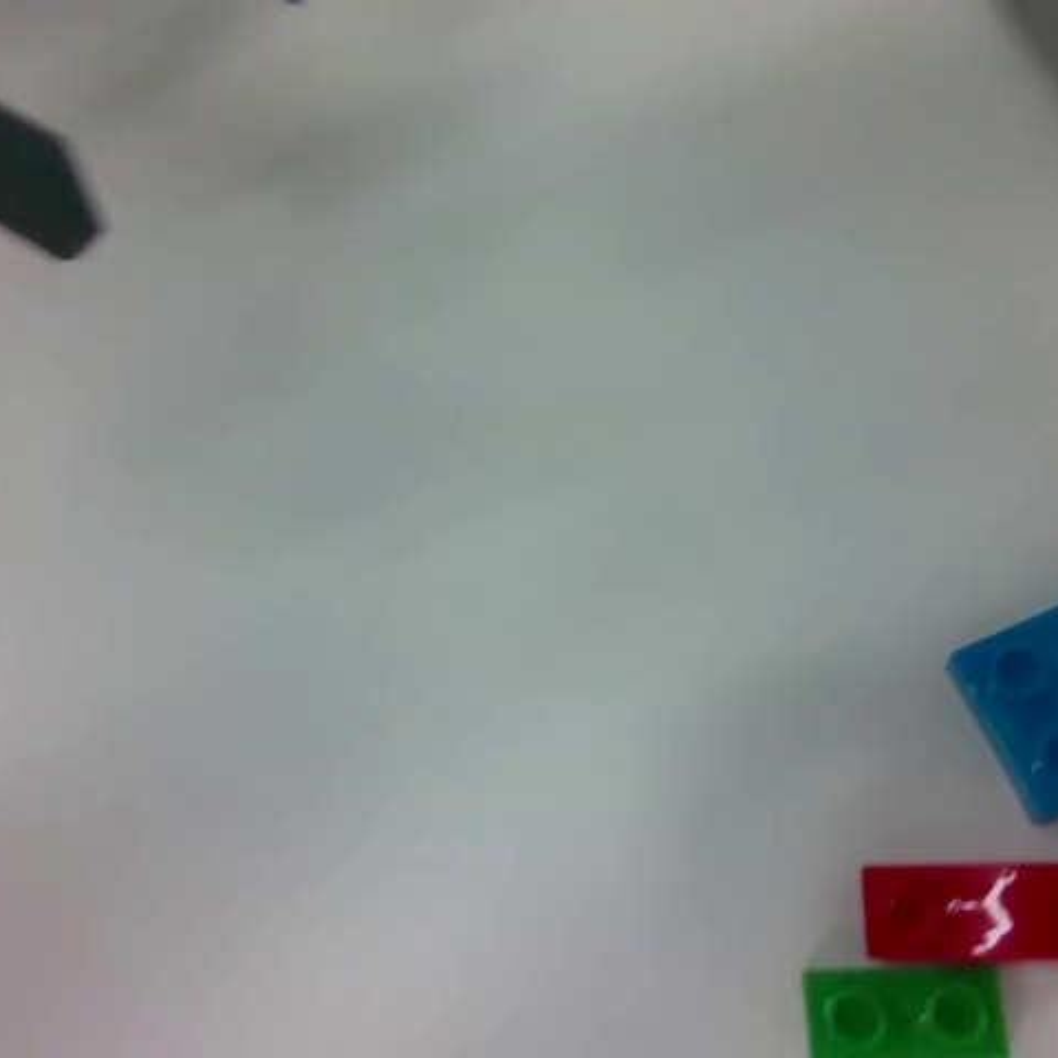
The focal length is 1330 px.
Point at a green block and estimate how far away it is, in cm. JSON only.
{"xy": [884, 1012], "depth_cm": 22.4}
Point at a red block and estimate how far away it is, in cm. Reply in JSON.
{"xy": [942, 913], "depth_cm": 22.6}
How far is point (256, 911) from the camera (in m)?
0.26
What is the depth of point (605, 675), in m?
0.26
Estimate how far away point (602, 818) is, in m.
0.25
